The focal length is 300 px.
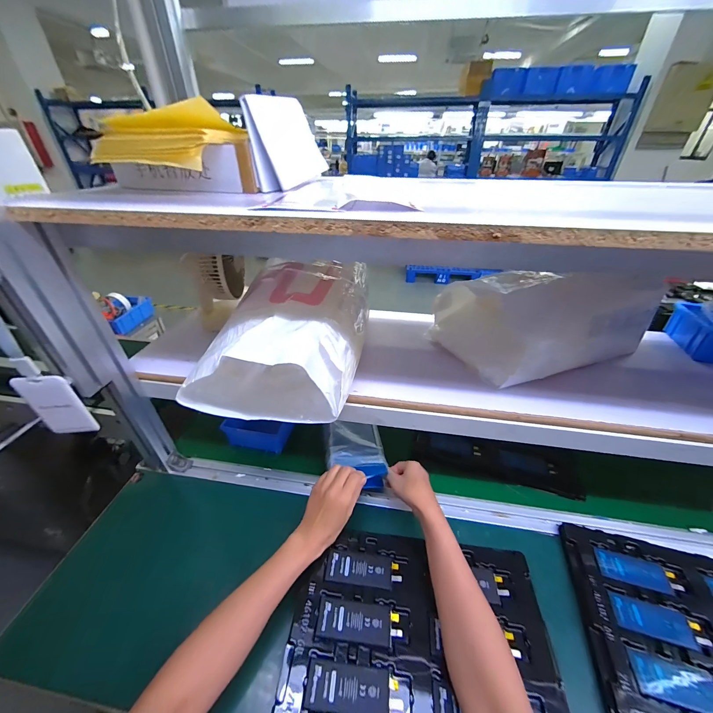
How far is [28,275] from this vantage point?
0.359 metres

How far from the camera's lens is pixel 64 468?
88.6 centimetres

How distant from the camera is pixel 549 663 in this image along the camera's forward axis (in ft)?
1.220

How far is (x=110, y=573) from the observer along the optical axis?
56.0 centimetres

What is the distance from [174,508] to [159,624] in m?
0.214

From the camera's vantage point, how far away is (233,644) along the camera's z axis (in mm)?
362

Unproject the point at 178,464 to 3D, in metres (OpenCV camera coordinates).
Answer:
(-0.365, 0.222, 0.621)

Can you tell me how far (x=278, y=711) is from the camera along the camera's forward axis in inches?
13.31

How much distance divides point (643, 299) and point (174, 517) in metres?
0.979

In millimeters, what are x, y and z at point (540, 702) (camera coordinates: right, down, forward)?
(209, 394, 344)

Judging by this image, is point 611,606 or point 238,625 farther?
point 611,606

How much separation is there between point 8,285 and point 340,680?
601mm

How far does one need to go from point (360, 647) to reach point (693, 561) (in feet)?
1.763

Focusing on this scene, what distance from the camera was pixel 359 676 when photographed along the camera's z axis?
1.187 ft

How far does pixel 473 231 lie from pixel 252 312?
0.307 meters

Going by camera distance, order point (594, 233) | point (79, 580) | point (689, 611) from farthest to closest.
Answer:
point (79, 580) → point (689, 611) → point (594, 233)

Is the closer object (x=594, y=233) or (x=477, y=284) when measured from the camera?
(x=594, y=233)

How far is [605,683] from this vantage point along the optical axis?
371 mm

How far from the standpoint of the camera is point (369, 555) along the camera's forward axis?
0.470 meters

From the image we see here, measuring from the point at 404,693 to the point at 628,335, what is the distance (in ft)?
2.022

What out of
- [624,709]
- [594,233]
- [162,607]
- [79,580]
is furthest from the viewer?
[162,607]

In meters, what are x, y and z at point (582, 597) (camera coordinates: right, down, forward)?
(0.332, 0.354, 0.444)
